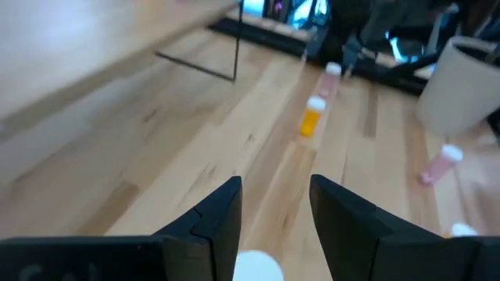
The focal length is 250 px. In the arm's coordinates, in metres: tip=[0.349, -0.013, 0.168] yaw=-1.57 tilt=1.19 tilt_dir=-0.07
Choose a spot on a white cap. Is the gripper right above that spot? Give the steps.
White cap: pixel (258, 266)
Where the gripper would land: below the picture
Offset right in the picture ≈ 0.014 m
Offset up in the picture ≈ 0.010 m
Picture right, in the arm's axes = (cos(yaw), sin(yaw)) = (cos(-1.57), sin(-1.57)) = (0.001, -1.000)
Picture up, in the arm's axes = (-sin(yaw), cos(yaw)) = (1.000, 0.001)
Move = offset right * picture right + offset up * picture up = 0.014 * (0.001, -1.000) + 0.010 * (1.000, 0.001) = (0.010, -0.014) m
New position = tip + move = (0.349, -0.013) + (0.010, -0.014) = (0.359, -0.027) m
Length of the move = sqrt(0.010^2 + (-0.014)^2) = 0.017 m
Lined up (within 0.02 m)? 0.017 < 0.02, so yes
